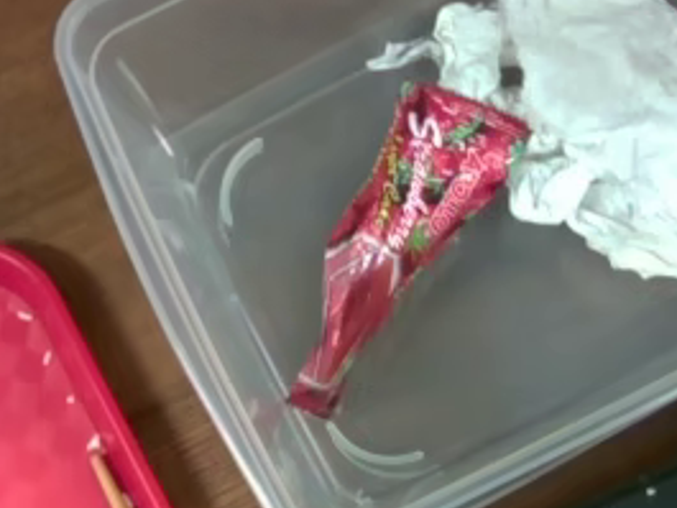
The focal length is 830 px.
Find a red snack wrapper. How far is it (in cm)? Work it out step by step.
Pixel: (456, 139)
Opposite edges: (313, 412), (472, 101)
Size in pixels = sqrt((472 - 313)^2 + (412 - 101)^2) = 349 px
Actual size: about 13.3 cm
Distance = focal length * actual size / size in pixels = 830 * 13.3 / 349 = 31.6 cm
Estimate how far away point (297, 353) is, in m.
0.327
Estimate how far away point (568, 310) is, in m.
0.327
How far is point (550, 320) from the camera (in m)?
0.327
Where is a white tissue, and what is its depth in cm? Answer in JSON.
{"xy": [660, 169], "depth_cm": 27.5}
